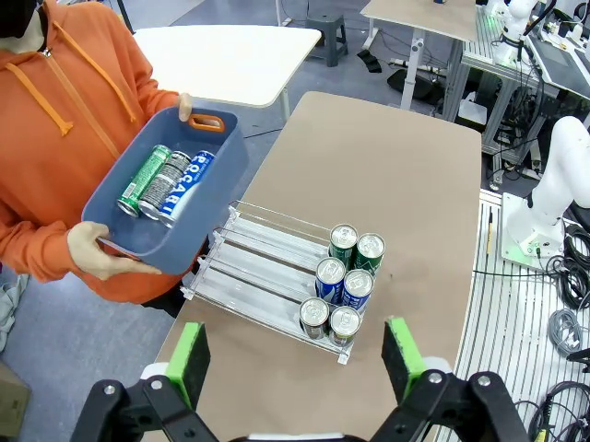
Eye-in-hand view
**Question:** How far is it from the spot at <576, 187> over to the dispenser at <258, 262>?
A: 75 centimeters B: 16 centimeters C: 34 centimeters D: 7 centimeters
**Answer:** A: 75 centimeters

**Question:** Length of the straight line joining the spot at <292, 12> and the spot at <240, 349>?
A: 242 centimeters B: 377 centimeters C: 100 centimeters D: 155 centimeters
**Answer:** B: 377 centimeters

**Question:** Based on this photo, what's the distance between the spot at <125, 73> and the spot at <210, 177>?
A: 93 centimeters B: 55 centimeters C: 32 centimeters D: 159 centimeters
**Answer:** C: 32 centimeters

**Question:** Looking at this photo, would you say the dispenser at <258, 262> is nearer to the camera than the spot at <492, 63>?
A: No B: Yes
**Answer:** B: Yes

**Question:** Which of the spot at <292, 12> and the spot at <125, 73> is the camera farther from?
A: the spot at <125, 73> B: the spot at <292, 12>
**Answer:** B: the spot at <292, 12>

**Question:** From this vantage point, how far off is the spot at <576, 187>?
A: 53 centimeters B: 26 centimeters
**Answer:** A: 53 centimeters

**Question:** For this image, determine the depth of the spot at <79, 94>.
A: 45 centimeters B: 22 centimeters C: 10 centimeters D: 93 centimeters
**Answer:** A: 45 centimeters

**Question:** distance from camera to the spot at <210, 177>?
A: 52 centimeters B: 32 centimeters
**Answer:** A: 52 centimeters

